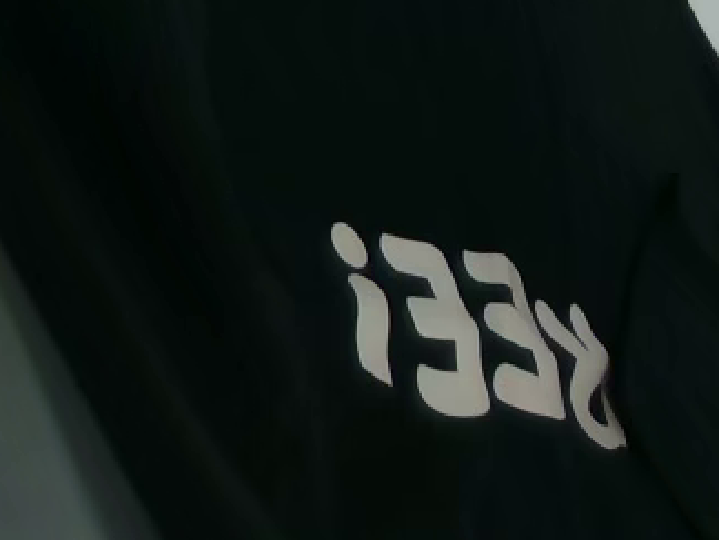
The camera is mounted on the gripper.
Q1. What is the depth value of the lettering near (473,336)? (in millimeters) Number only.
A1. 390

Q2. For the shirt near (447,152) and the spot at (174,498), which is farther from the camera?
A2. shirt near (447,152)

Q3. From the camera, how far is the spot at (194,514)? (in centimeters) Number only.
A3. 25.9

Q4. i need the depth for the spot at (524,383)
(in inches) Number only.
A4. 15.8

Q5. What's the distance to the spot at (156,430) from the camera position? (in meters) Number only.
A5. 0.262

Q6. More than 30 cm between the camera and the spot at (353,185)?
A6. yes

